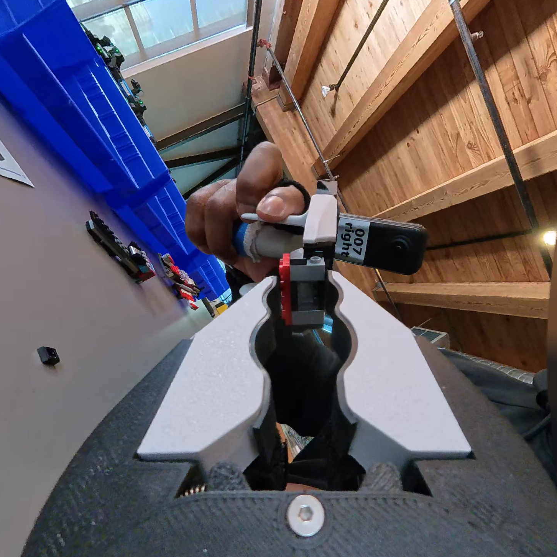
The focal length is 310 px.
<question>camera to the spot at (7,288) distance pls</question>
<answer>It's about 16.6 centimeters away.</answer>
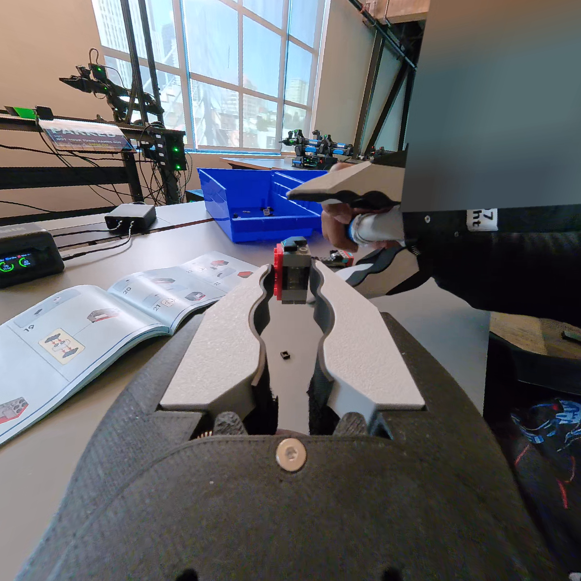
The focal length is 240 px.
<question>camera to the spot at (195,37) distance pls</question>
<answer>It's about 243.3 centimeters away.</answer>
